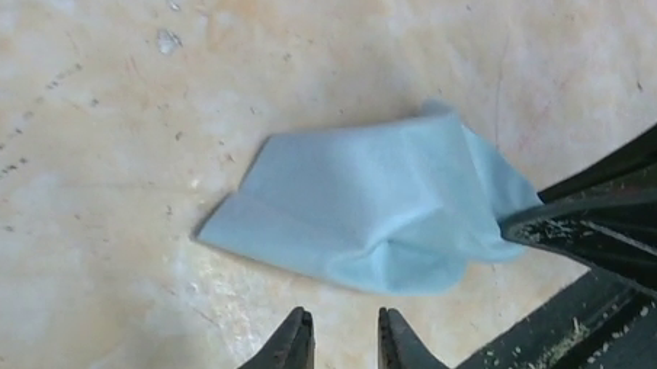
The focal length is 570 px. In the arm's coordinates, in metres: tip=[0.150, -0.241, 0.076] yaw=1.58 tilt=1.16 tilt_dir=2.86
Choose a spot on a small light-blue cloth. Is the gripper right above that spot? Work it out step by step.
Small light-blue cloth: pixel (383, 207)
Going straight down, the gripper lands at: (248, 335)
Error right in the picture ≈ 0.037 m
Error up in the picture ≈ 0.046 m
Picture right, in the arm's axes = (cos(yaw), sin(yaw)) = (cos(1.58), sin(1.58)) = (-0.009, 1.000)
Picture up, in the arm's axes = (-sin(yaw), cos(yaw)) = (-1.000, -0.009)
Move = error right * picture right + error up * picture up = 0.037 * (-0.009, 1.000) + 0.046 * (-1.000, -0.009) = (-0.046, 0.037) m
Target = tip + move = (0.150, -0.241) + (-0.046, 0.037) = (0.104, -0.204) m
Length of the move = sqrt((-0.046)^2 + 0.037^2) = 0.059 m
Lined up (within 0.02 m)? 0.059 >= 0.02, so no
